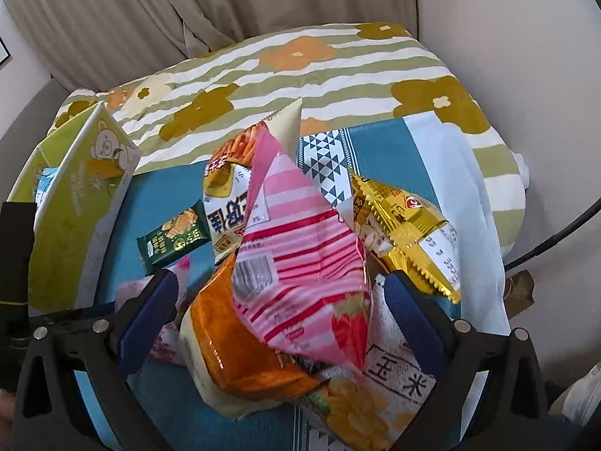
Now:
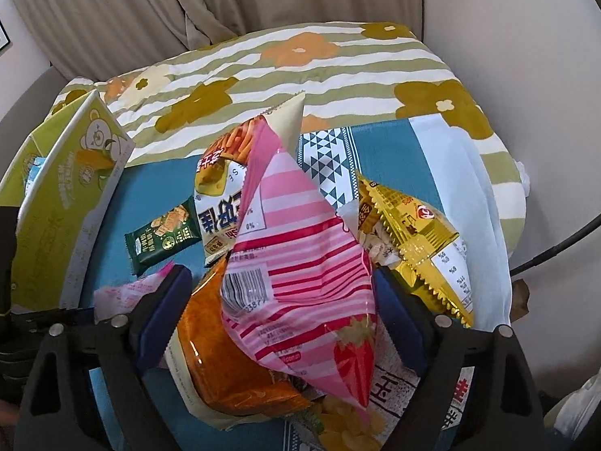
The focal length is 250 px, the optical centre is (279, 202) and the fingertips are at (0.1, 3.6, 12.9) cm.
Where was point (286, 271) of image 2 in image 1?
[288, 258]
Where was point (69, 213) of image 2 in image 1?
[81, 219]
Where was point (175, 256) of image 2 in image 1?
[186, 257]
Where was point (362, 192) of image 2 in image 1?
[354, 187]
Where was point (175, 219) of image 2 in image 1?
[185, 222]
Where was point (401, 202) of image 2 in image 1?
[390, 194]
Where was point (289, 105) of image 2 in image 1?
[288, 111]
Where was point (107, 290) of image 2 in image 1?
[129, 284]
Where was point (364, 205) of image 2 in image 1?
[357, 198]
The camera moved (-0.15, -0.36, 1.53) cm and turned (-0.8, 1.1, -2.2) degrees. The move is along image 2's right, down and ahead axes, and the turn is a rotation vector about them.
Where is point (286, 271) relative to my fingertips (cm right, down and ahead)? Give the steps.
Match in image 1: (288, 258)
Lens distortion: too large to triangulate
Depth by eye: about 9.0 cm
Right of the camera = (x - centre x) * depth / focal length = (286 - 279) * 9.0 / 250 = 0.3 cm
Down from the camera = (y - centre y) * depth / focal length = (271 - 202) * 9.0 / 250 = 2.5 cm
Offset = (right, down, depth) - fingertips = (0.3, 2.5, 9.0) - (0.1, 3.6, 12.9) = (0.2, -1.1, -3.9) cm
Between the fingers? no
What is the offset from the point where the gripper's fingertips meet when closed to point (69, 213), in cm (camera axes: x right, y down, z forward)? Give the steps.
Match in image 1: (81, 219)
Lens distortion: too large to triangulate
Depth by eye: about 21.1 cm
Right of the camera: about -24.2 cm
Down from the camera: about 1.3 cm
Offset = (right, down, depth) - fingertips = (-24.2, 1.3, 21.1) - (0.1, 3.6, 12.9) = (-24.3, -2.3, 8.2) cm
Between the fingers? no
